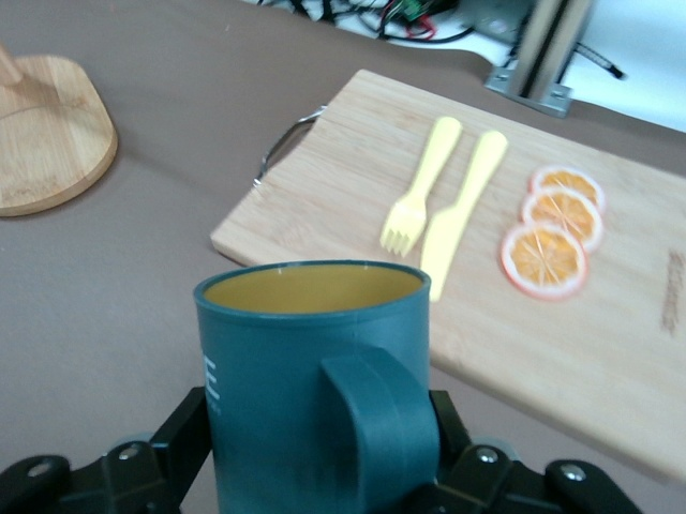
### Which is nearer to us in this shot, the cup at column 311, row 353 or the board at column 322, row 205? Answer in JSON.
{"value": "cup"}

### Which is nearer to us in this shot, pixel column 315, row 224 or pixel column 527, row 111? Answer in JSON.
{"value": "pixel column 315, row 224"}

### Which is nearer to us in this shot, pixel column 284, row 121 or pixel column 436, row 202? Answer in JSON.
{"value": "pixel column 436, row 202"}

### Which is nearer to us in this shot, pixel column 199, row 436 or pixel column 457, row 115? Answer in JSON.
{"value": "pixel column 199, row 436"}

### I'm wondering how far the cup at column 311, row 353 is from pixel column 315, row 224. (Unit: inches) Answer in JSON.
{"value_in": 8.4}

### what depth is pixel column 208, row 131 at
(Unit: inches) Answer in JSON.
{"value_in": 15.3}

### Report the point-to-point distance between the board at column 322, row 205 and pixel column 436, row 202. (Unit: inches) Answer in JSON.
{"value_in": 3.5}

